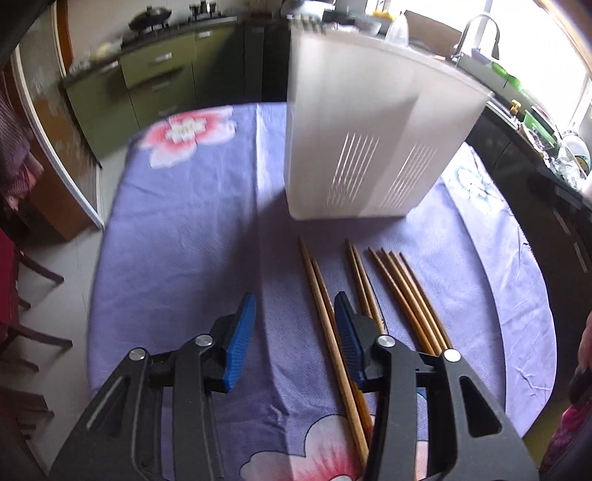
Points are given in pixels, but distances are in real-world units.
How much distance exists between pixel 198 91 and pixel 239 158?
1.563 meters

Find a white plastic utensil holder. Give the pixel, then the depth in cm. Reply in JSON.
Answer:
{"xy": [355, 147], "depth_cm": 13.6}

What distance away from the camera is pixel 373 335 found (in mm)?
81

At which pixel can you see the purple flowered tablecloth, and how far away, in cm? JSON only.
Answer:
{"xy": [184, 229], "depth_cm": 19.2}

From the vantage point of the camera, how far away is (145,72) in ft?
2.772

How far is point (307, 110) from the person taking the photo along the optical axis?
0.362 ft

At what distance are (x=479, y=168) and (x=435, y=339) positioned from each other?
35.7cm

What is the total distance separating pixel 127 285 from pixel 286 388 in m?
0.157

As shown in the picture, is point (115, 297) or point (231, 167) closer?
point (115, 297)

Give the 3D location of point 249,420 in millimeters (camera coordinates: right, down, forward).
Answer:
(-31, 123, 120)

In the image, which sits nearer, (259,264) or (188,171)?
(259,264)

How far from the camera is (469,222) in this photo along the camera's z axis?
232mm

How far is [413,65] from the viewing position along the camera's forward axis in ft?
0.261

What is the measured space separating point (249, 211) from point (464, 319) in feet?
0.776

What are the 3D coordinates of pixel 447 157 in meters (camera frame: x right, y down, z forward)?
(0.124, -0.068, 0.144)

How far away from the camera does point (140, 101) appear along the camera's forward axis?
103.1 centimetres

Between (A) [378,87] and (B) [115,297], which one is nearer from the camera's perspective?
(A) [378,87]

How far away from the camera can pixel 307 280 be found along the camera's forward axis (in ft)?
0.586

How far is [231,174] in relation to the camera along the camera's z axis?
9.07 inches
